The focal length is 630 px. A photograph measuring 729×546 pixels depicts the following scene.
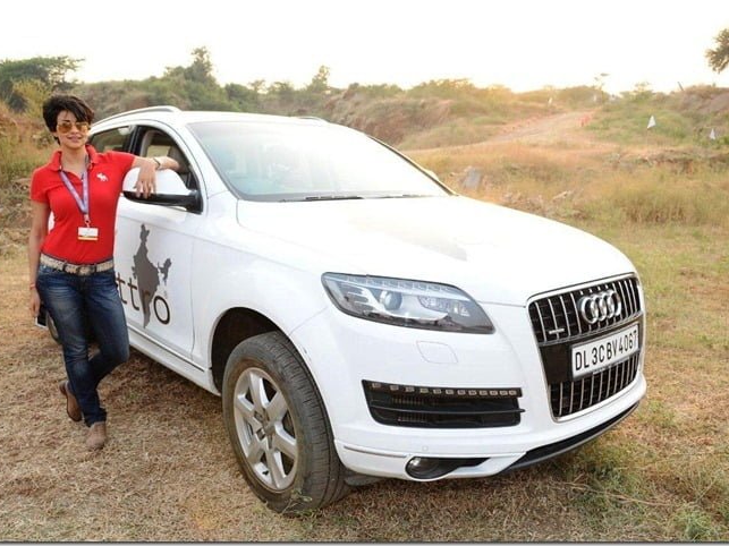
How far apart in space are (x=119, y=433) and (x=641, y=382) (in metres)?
2.51

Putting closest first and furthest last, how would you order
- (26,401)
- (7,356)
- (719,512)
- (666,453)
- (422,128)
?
(719,512)
(666,453)
(26,401)
(7,356)
(422,128)

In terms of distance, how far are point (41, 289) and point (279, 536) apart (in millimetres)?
1586

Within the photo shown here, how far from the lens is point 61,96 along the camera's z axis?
112 inches

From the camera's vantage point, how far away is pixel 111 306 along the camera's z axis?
301 centimetres

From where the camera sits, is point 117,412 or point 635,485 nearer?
point 635,485

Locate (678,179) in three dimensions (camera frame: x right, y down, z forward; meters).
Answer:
(5.98, -1.78, 12.03)

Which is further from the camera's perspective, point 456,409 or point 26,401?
point 26,401

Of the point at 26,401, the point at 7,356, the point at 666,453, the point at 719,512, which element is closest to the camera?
the point at 719,512

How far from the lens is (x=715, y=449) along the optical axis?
298cm

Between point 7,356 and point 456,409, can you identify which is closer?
point 456,409

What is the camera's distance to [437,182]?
3.71 metres

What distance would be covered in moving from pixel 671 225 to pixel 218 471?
28.5 ft

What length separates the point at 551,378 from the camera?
2156mm

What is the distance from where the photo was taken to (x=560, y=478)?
2.73 metres

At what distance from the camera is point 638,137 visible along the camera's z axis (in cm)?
2512

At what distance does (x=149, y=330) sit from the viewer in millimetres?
3292

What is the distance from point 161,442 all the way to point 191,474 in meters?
0.37

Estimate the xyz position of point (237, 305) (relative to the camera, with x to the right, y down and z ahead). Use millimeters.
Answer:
(-503, 128, 2488)

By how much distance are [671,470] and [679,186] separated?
9323 millimetres

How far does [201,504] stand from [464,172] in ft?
48.3

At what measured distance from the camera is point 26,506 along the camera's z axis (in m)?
2.55

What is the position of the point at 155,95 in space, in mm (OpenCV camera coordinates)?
(-13883, -11806, 41763)
